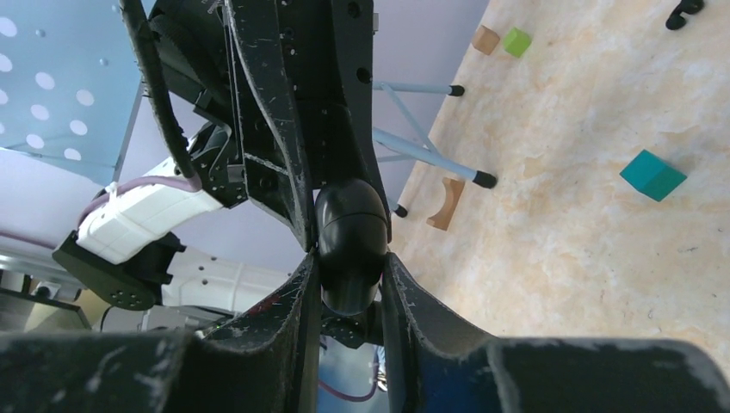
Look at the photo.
[request] How much more remote from the camera is point <597, 206> than point <353, 18>?
Options: 482 millimetres | 273 millimetres | 155 millimetres
[reply] 155 millimetres
[request] Estimate depth: point <615, 125>.
Options: 339 millimetres | 1624 millimetres | 3553 millimetres | 742 millimetres
[reply] 339 millimetres
[request] Find the depth of point <127, 201>.
Options: 576 millimetres | 1548 millimetres | 351 millimetres | 944 millimetres
[reply] 351 millimetres
[request] If I'm looking through this camera, how far away is point <438, 391>?
Options: 51 millimetres | 90 millimetres
[reply] 51 millimetres
[request] quick check: point <278, 351> or point <647, 127> closer to cam?
Options: point <647, 127> | point <278, 351>
[reply] point <278, 351>
